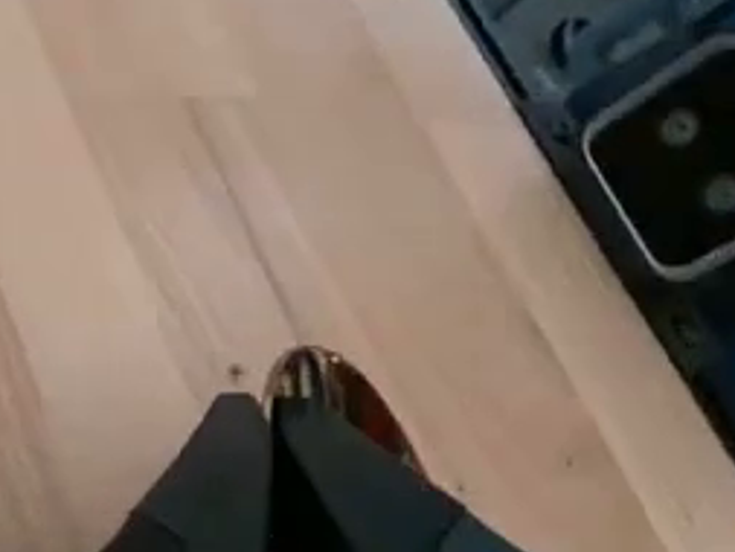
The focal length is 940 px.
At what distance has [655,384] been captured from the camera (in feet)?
0.833

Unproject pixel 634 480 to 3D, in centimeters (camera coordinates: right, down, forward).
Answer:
(5.9, 4.6, 22.8)

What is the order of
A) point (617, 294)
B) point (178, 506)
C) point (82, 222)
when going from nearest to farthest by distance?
1. point (178, 506)
2. point (82, 222)
3. point (617, 294)

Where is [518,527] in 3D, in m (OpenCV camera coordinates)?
(0.029, 0.050, 0.195)

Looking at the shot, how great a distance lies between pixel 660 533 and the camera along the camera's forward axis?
0.224 m

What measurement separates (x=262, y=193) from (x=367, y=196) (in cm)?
3.1

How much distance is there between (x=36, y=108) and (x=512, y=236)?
0.127 m

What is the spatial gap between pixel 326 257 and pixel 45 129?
6.4 centimetres

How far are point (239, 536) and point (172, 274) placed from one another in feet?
0.341

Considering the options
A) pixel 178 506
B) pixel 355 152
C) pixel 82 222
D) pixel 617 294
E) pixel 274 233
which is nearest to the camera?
pixel 178 506

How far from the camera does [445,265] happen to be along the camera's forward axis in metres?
0.224

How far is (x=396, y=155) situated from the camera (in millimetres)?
234

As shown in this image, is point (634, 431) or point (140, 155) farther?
point (634, 431)

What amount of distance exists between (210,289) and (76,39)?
0.197 ft

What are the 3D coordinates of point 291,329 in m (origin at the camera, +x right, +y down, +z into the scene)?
(-0.015, 0.010, 0.182)

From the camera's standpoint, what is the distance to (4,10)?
6.93 inches

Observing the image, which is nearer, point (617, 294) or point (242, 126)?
point (242, 126)

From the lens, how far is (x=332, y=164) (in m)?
0.216

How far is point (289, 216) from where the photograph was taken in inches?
7.78

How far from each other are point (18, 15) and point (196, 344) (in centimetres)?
7.6

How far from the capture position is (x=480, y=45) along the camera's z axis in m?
0.292

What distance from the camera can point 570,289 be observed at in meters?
0.253

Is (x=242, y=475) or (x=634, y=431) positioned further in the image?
(x=634, y=431)
